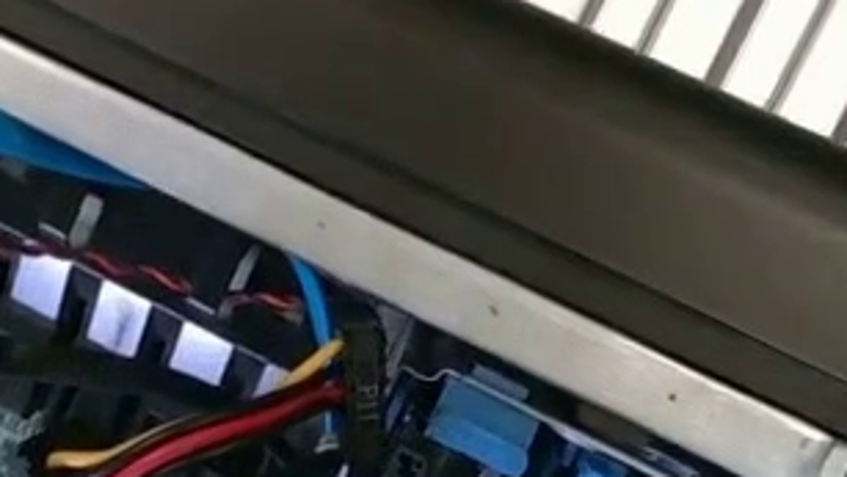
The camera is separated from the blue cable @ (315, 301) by 220 millimetres.
